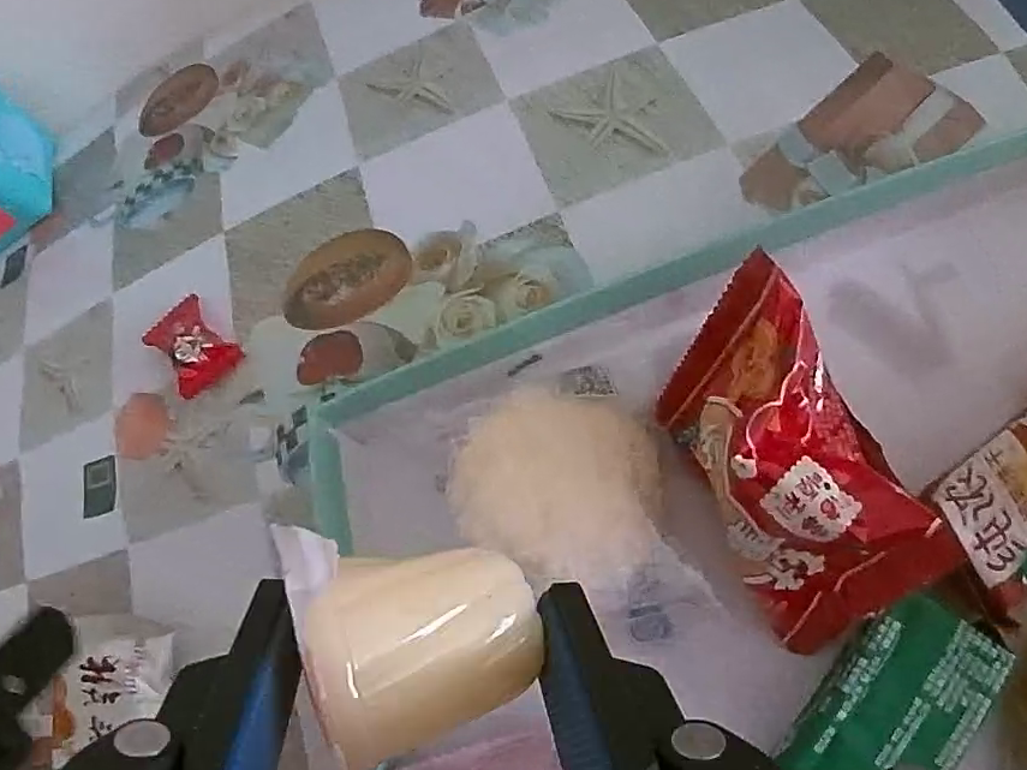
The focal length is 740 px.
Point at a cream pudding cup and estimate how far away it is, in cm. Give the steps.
Location: (417, 660)
Edge pixels: (303, 653), (536, 598)
Size in the image = √((536 − 303)² + (653 − 598)²) = 239 px
True size ≈ 3.5 cm
Distance = focal length × true size ÷ size in the image = 740 × 3.5 ÷ 239 = 10.8 cm
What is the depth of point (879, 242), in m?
0.198
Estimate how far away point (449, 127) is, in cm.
28.1
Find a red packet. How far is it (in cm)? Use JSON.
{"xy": [787, 471], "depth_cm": 13.7}
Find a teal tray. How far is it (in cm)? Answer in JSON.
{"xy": [348, 507], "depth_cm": 22.7}
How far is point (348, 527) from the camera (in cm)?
22.3
